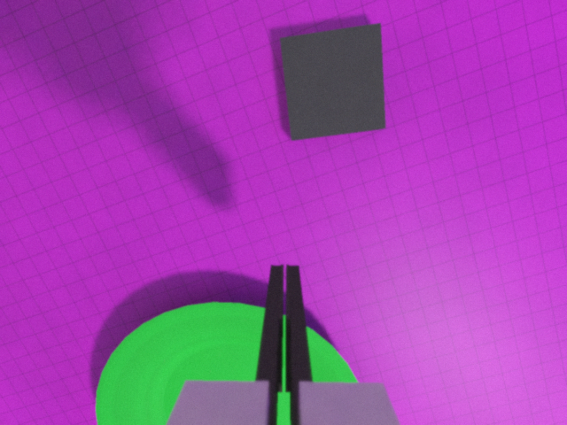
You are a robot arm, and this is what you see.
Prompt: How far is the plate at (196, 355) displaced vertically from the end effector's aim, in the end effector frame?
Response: Down: 0.067 metres.

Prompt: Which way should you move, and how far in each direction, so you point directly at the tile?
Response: Right: 0.023 metres; up: 0.088 metres.

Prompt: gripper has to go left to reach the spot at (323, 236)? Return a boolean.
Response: False

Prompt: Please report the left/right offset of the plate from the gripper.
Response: Left: 0.054 metres.

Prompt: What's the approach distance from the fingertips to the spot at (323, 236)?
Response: Approximately 0.047 metres.

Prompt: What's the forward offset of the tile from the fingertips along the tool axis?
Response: Approximately 0.039 metres.

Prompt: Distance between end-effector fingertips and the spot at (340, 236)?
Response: Approximately 0.057 metres.

